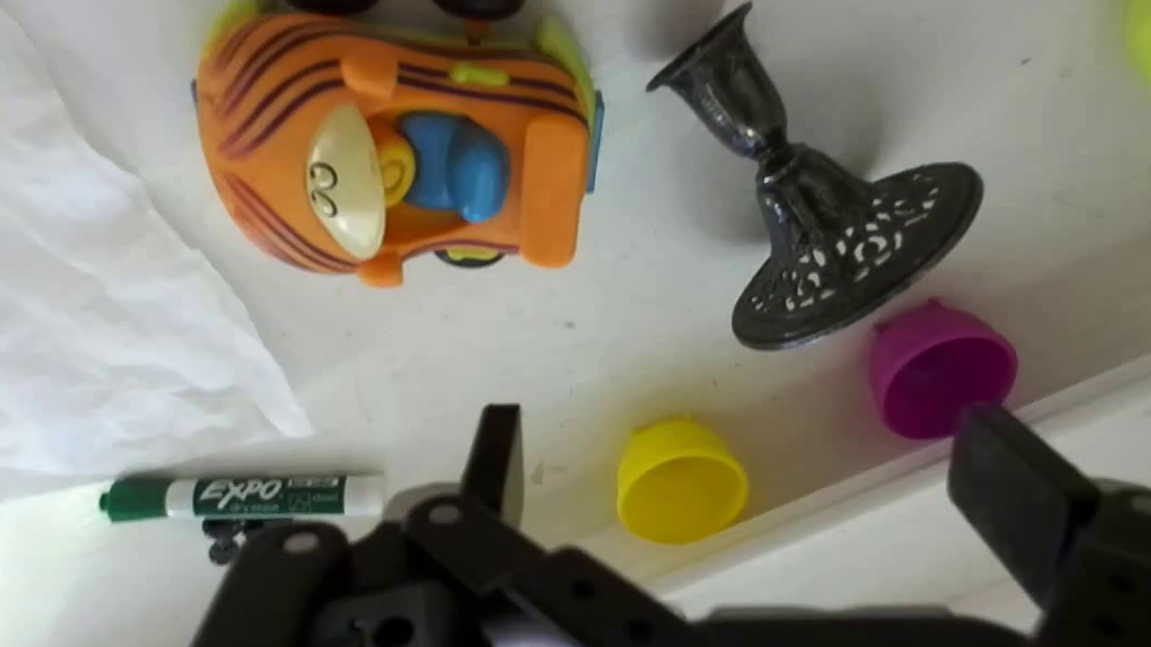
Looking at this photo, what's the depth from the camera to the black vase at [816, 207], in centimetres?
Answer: 25.7 cm
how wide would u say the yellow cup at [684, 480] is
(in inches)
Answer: 2.3 in
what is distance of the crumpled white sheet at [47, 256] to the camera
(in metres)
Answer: 0.291 m
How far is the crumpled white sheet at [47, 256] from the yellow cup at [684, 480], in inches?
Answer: 10.5 in
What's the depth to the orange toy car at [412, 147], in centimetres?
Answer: 23.9 cm
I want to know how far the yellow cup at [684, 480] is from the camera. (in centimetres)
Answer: 36.2 cm
